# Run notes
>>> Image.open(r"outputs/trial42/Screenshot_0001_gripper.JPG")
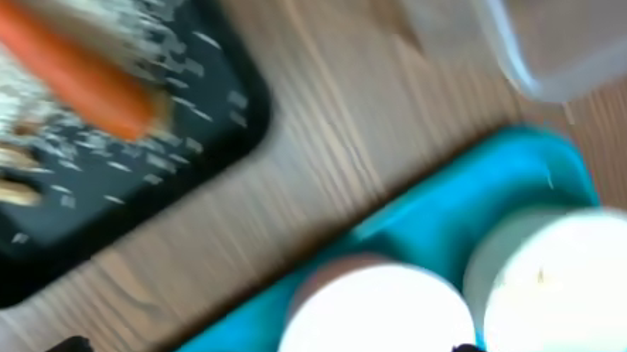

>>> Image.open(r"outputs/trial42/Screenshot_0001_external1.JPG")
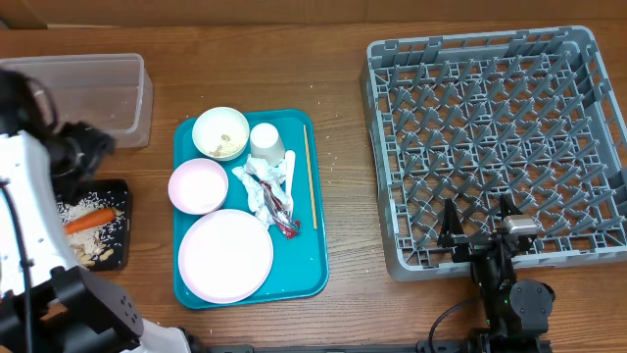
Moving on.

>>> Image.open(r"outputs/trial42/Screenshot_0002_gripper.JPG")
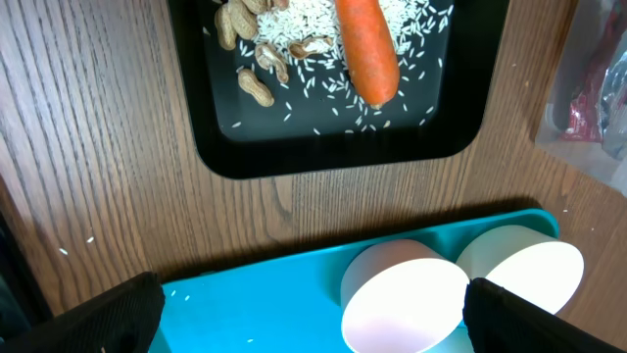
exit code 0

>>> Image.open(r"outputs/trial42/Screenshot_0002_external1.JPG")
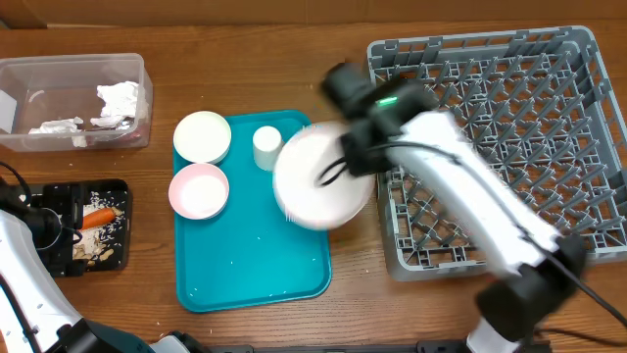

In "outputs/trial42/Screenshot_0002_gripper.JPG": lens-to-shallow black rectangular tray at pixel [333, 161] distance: 21.7 centimetres
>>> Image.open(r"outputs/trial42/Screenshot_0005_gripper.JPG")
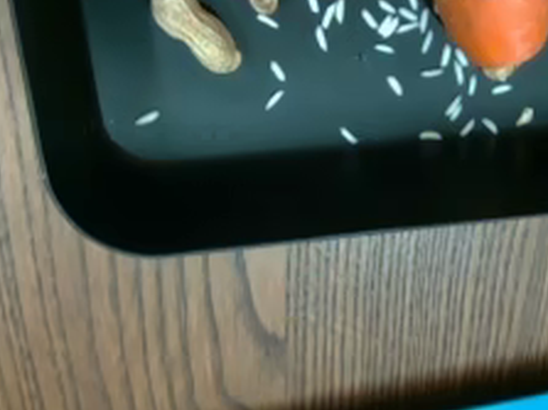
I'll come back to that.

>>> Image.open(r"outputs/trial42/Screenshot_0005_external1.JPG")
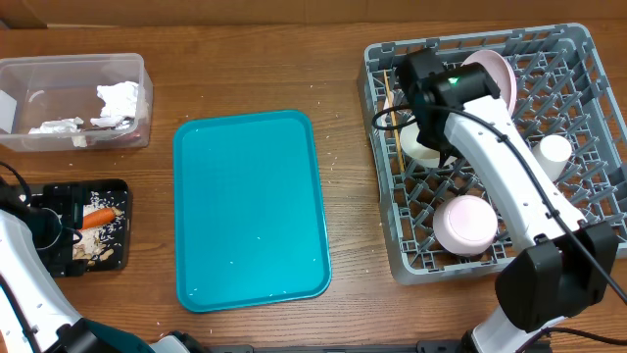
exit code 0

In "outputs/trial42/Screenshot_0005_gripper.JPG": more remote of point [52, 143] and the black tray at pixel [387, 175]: the black tray at pixel [387, 175]
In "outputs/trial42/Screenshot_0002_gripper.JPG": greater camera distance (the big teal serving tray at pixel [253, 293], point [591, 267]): point [591, 267]
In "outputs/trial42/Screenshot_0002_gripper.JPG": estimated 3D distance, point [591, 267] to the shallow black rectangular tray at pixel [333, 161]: 38.7 centimetres
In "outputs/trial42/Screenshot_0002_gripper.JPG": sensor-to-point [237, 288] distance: 28.5 centimetres
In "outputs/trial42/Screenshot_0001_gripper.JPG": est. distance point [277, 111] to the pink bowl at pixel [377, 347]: 15.3 centimetres
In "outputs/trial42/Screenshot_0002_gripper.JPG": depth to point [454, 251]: 32.1 centimetres
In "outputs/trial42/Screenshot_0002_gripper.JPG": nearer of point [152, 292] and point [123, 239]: point [152, 292]
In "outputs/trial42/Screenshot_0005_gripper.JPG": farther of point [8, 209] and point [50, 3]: point [8, 209]
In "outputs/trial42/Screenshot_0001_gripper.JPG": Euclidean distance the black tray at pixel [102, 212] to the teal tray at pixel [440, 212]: 20.9 centimetres
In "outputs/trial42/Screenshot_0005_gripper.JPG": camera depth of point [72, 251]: 24.3 centimetres
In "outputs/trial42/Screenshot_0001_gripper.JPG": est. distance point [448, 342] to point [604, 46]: 20.8 centimetres
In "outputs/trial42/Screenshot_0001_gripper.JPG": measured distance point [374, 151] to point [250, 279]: 11.1 centimetres
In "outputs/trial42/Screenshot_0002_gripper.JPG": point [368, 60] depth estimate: 19.0 centimetres
